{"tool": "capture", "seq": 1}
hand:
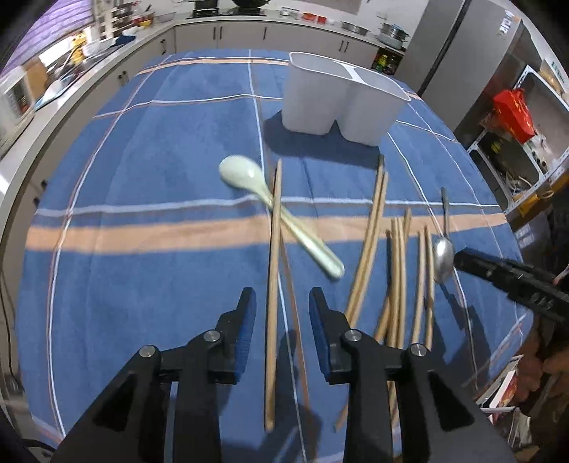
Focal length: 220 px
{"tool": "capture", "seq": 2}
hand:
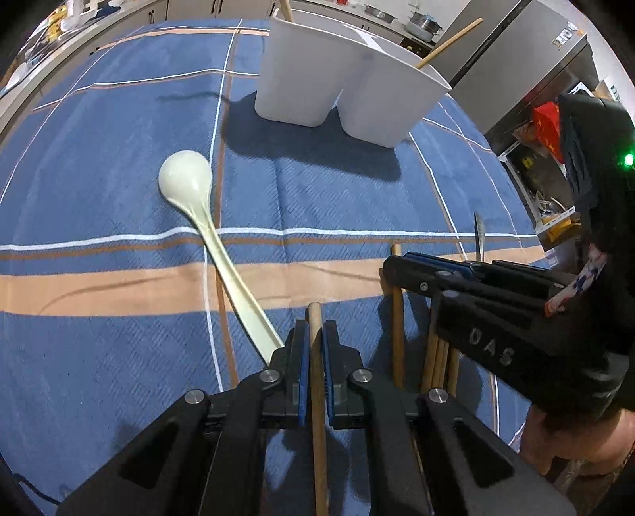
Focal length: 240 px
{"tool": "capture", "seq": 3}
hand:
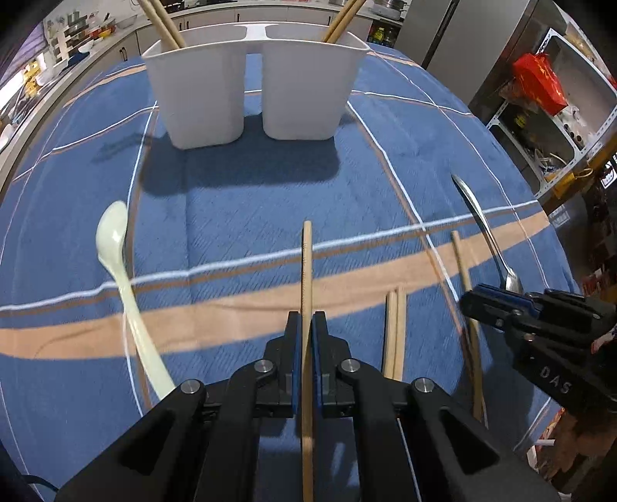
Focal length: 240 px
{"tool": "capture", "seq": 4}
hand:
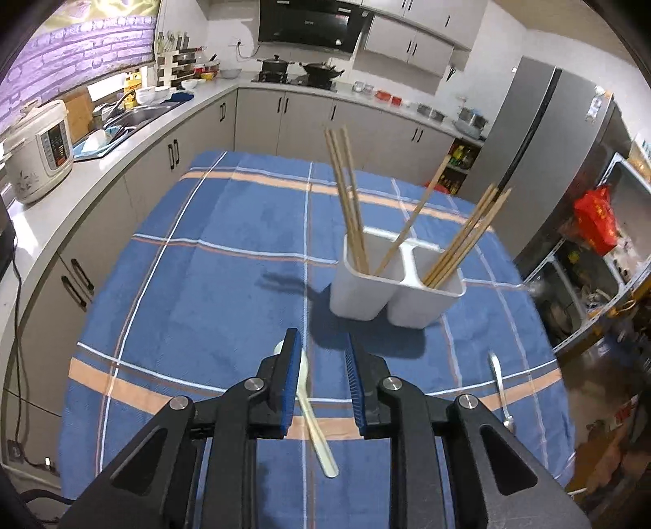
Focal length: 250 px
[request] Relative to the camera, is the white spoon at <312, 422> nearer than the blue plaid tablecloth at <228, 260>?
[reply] Yes
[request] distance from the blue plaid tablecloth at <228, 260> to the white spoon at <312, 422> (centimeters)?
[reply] 23.9
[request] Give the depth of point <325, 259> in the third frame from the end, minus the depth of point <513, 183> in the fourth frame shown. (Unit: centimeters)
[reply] -112.7
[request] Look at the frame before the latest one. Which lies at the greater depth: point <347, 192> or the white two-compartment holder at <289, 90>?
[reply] point <347, 192>
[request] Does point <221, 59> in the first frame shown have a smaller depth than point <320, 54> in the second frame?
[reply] No
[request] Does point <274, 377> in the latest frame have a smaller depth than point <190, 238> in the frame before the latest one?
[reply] Yes
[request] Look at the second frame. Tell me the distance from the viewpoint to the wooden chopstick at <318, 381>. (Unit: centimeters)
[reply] 11.6
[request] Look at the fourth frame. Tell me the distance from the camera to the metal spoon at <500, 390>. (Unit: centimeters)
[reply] 28.2
